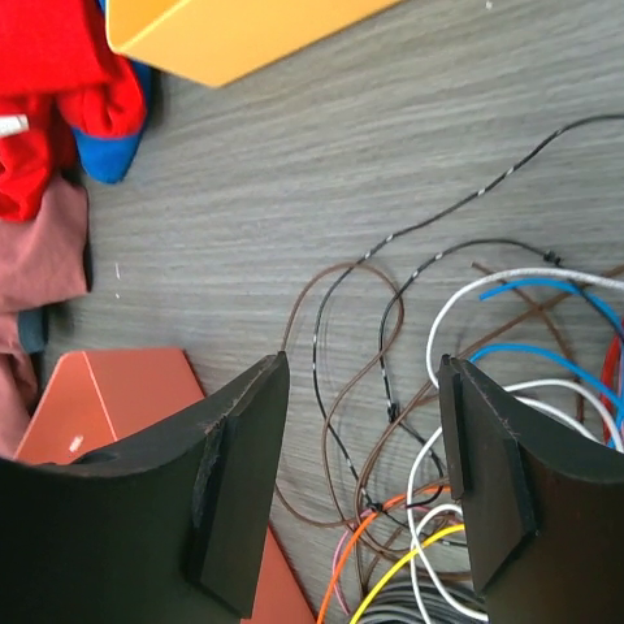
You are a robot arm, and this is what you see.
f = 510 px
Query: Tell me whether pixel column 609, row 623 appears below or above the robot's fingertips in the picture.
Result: Below
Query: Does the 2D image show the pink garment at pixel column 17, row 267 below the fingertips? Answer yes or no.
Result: No
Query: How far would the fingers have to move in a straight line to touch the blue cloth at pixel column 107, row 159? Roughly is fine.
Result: Approx. 29 cm
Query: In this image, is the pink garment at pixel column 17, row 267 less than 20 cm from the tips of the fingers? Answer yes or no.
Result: No
